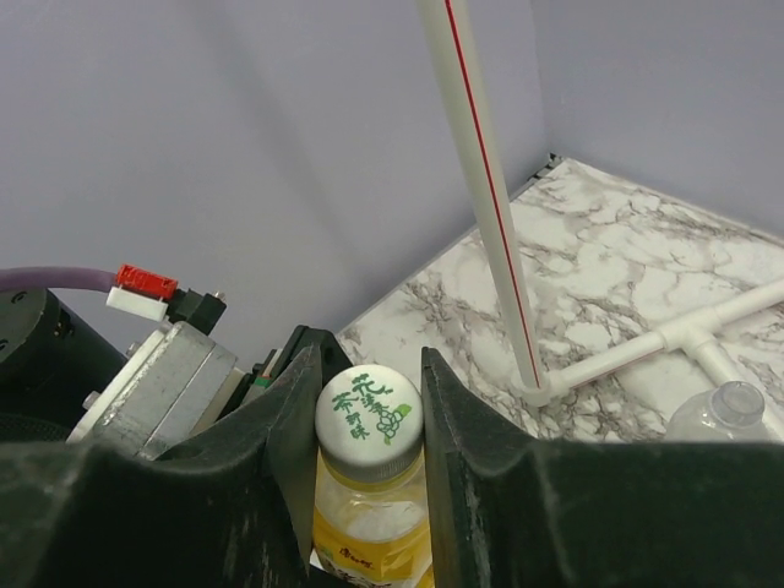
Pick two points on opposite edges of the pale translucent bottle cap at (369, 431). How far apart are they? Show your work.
Real size ≈ 2.9 cm
Edge pixels: (369, 365), (369, 483)
Size in pixels = 483 - 365 = 118 px
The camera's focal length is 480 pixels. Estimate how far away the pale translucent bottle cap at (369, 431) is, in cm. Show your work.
Distance from the camera = focal length · real size / size in pixels = 480 · 2.9 / 118 = 11.8 cm
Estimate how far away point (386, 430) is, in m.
0.118
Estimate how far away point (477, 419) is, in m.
0.089
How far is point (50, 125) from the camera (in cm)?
43.6
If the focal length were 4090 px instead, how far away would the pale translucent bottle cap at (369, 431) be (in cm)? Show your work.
Distance from the camera = focal length · real size / size in pixels = 4090 · 2.9 / 118 = 100.5 cm
